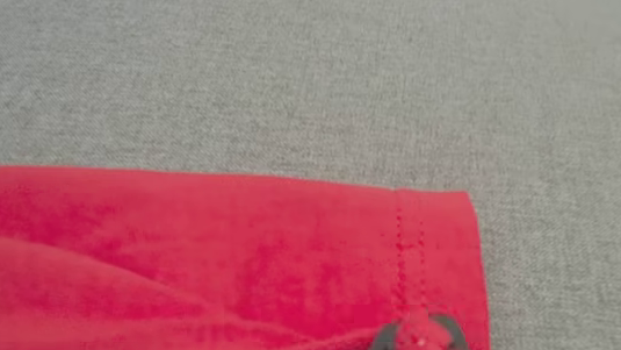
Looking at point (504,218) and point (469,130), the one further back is point (469,130).
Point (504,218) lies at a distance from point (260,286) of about 6.6 cm.
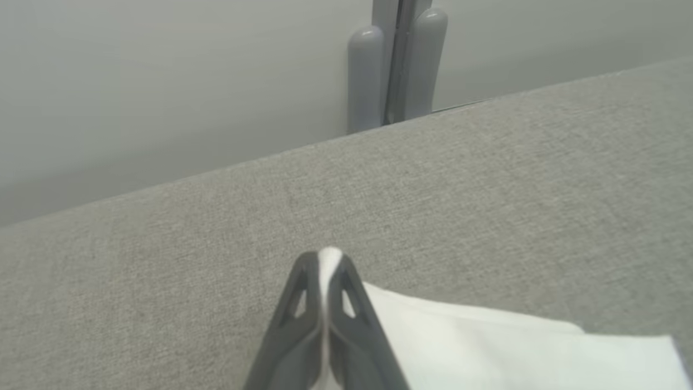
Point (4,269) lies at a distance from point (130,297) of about 5.6 cm.
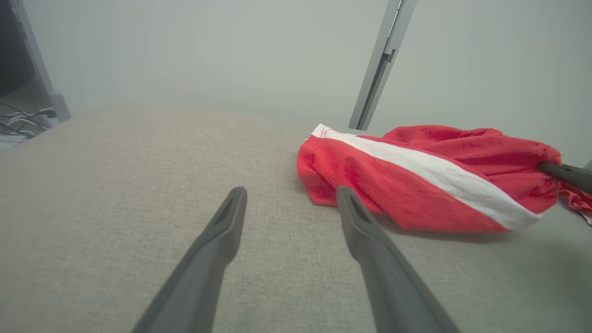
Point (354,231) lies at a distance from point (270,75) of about 67.3 cm.
